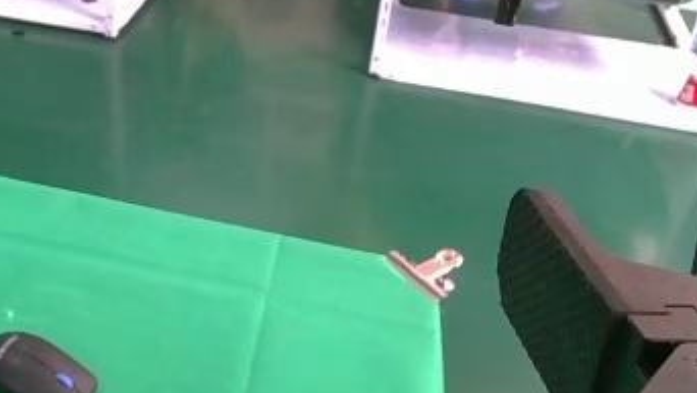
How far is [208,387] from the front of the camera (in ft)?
2.511

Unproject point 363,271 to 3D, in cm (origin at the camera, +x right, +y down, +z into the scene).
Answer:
(1.1, 7.6, 92.9)

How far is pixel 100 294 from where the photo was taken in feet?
2.724

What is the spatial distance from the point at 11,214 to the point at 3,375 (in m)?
0.251

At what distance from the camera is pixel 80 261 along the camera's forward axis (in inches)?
33.99

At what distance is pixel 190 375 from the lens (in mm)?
772

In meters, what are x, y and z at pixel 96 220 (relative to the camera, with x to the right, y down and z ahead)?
(-0.269, 0.027, 0.919)

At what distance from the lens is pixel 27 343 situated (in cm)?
72.5

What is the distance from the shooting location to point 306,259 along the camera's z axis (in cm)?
92.8

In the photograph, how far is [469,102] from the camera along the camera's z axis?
8.313 feet

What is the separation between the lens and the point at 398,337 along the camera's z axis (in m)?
0.862

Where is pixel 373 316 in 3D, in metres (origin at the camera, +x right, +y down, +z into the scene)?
(0.020, 0.115, 0.879)

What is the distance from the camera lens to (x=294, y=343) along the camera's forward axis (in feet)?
2.717
